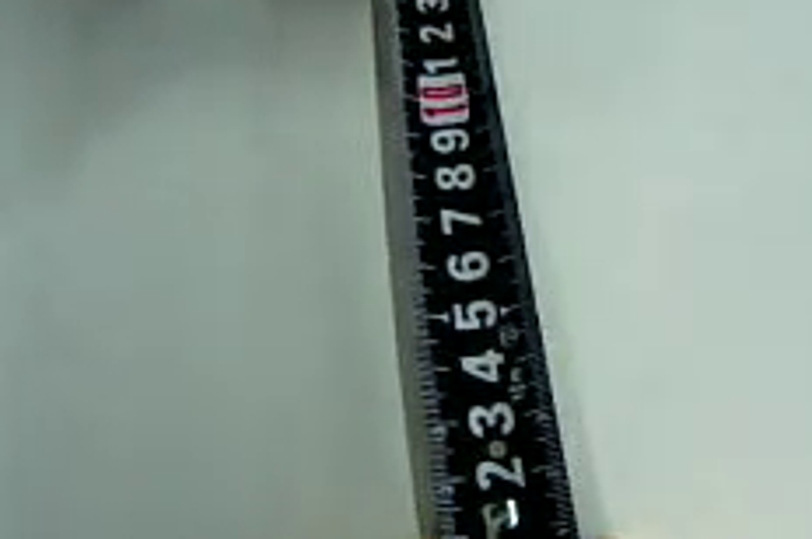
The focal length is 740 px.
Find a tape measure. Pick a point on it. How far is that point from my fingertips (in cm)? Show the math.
Where the fingertips would meet: at (518, 538), depth ≈ 12.5 cm
Tape measure: at (495, 474), depth ≈ 12.0 cm
Forward = object depth − fingertip depth = 12.0 − 12.5 = -0.5 cm
Right of the fingertips ≈ -0.4 cm
Down from the fingertips ≈ -1.5 cm
Distance = √(forward² + right² + down²) = √((-0.5)² + (-0.4)² + (-1.5)²) = 1.6 cm
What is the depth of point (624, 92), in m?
0.176
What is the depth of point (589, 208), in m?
0.161
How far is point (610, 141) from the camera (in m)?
0.169
